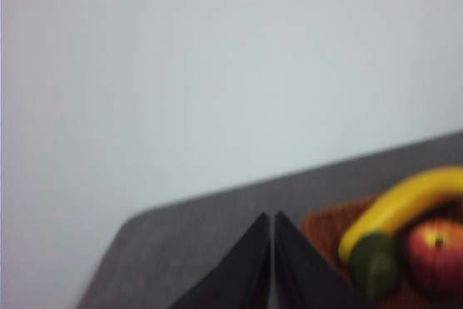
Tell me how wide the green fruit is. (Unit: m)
~0.051 metres.
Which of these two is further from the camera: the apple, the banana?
The banana.
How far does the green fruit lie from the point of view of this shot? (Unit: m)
~0.393 metres.
